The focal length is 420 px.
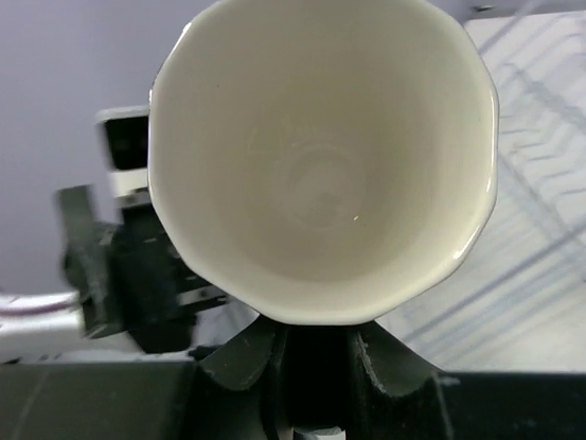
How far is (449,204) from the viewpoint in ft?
0.333

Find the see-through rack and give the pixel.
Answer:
[566, 187]

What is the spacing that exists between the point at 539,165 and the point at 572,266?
0.150 m

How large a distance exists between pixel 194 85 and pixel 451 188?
68 millimetres

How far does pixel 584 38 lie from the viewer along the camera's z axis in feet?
1.811

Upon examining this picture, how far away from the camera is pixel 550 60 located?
0.578 m

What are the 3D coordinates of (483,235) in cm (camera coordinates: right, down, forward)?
(23.8, 2.0, 50.5)

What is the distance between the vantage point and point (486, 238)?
0.500m

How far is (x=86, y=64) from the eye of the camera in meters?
0.643

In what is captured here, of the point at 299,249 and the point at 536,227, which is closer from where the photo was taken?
the point at 299,249

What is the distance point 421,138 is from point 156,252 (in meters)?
0.223

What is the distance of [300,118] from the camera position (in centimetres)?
12.6

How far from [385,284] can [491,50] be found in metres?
0.734

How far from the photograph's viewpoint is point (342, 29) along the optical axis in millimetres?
106

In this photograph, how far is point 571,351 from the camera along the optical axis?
14.31 inches

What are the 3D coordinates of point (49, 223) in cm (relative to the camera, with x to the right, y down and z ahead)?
(-39.7, 0.6, 70.1)

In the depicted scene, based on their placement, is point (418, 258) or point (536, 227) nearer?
point (418, 258)

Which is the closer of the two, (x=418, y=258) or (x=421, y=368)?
(x=421, y=368)
